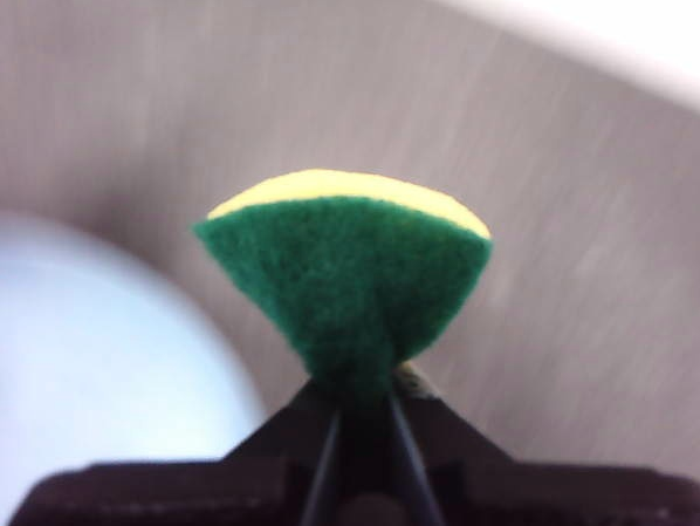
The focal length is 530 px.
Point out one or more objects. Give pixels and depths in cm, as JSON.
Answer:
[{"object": "plate", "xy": [87, 367], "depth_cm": 32.7}, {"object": "cloth", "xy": [349, 284], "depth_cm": 9.8}]

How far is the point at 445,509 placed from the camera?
63 mm

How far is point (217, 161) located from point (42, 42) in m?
0.187

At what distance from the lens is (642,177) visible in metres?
0.496

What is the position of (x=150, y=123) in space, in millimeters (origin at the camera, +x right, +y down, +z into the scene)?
(-162, -113, 434)

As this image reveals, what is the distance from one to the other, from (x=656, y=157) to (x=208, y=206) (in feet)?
1.398

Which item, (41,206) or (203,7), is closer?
(41,206)

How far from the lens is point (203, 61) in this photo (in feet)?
1.560

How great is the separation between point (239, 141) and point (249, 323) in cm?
16.6

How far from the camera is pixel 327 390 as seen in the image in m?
0.103

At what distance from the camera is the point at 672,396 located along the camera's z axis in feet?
1.266

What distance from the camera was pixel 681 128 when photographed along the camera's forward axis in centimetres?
54.1

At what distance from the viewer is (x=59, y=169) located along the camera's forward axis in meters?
0.399

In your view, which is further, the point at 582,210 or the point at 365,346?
the point at 582,210

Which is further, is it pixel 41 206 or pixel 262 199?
pixel 41 206

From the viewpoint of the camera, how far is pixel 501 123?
0.503 metres

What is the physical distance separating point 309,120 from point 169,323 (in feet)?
0.722

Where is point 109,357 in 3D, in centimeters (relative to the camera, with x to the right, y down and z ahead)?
(-14.8, 5.9, 33.2)
